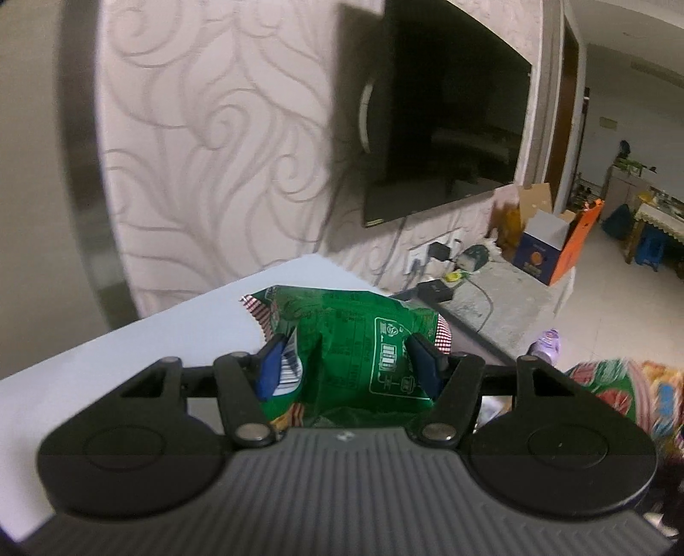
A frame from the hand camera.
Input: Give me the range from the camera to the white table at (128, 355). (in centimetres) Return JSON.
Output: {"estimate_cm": 28.0}
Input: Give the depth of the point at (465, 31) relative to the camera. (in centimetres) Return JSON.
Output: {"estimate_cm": 58.5}
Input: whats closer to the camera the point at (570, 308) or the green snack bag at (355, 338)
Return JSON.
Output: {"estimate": "green snack bag at (355, 338)"}
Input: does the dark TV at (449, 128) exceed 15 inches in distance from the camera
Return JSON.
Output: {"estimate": true}
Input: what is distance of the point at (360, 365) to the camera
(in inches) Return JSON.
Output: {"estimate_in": 5.0}
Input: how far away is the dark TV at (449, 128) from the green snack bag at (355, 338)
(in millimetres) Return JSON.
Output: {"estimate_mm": 715}
